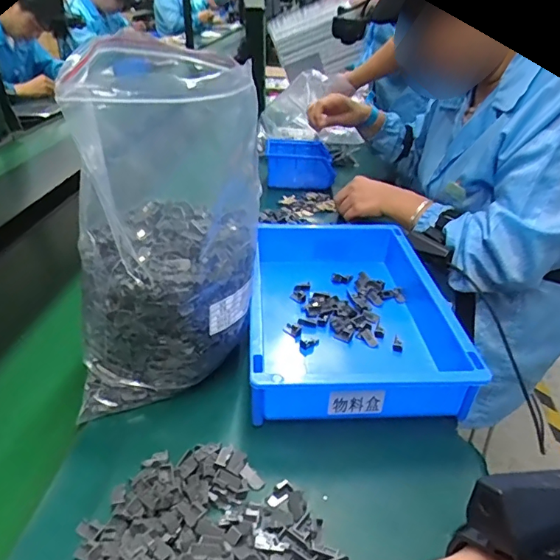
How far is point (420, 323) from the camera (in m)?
0.516
